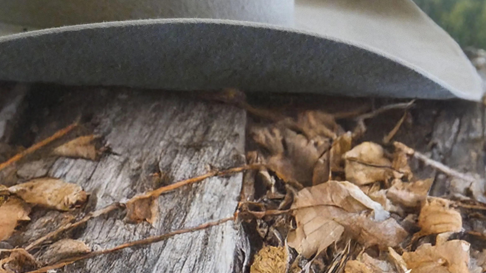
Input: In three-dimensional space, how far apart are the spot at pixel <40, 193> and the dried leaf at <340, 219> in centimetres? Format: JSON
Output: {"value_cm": 13.4}
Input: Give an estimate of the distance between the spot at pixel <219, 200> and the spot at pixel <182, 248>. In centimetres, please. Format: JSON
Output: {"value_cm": 3.9}
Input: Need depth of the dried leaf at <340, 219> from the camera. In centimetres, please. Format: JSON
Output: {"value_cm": 30.8}
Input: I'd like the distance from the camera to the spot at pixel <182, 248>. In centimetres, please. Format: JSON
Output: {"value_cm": 29.0}
